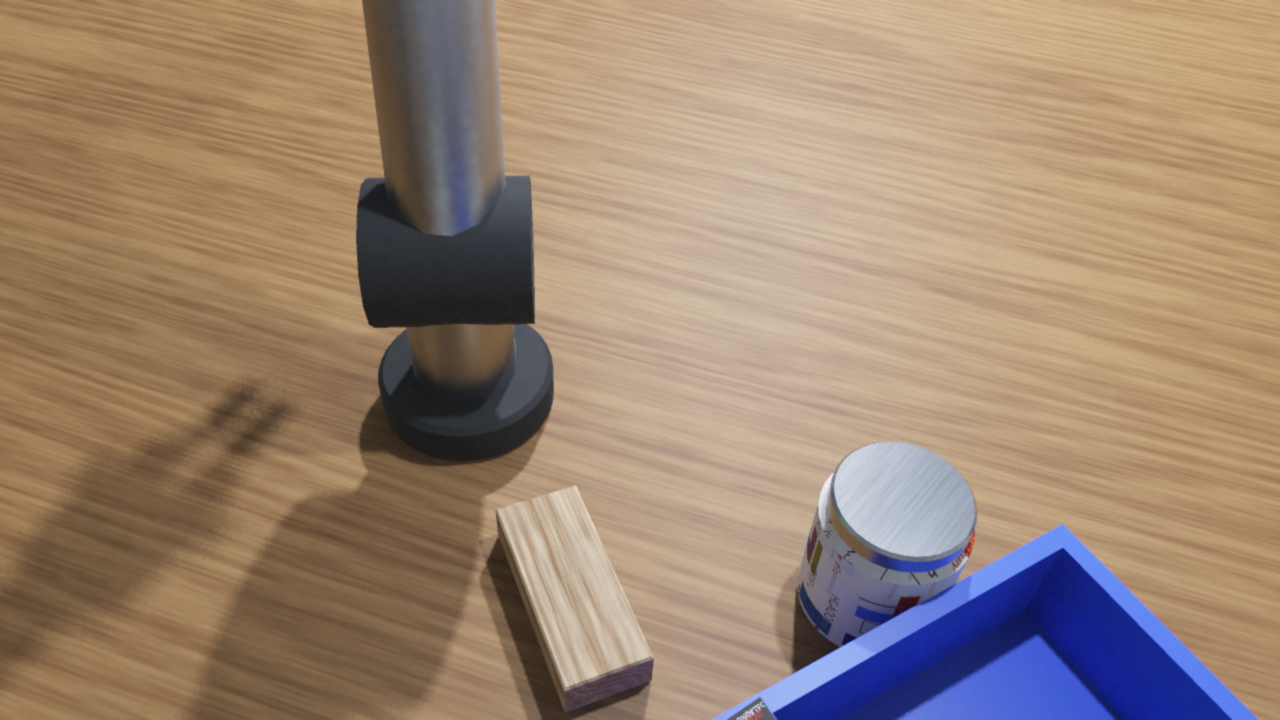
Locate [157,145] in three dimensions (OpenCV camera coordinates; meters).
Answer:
(-0.447, -0.199, 0.953)

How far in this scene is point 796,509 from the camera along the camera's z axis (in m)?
0.701

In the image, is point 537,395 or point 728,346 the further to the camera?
point 728,346

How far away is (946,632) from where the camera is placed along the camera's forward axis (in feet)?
1.942

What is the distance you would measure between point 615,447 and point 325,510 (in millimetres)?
201

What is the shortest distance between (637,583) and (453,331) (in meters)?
0.199

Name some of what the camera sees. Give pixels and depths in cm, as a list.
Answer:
- block (573, 599): 61.3 cm

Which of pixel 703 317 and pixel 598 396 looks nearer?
pixel 598 396

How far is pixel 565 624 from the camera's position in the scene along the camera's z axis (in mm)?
602

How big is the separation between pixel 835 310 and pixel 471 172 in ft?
1.182

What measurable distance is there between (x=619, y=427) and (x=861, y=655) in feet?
0.857

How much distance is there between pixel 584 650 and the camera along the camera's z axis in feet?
1.939

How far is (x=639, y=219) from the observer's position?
908 mm

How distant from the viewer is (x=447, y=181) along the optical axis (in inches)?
23.23

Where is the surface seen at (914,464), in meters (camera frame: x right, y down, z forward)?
(0.158, 0.060, 0.594)

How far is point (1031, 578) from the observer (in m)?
0.609

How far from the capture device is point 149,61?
1050mm

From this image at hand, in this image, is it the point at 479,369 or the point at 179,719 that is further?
the point at 479,369
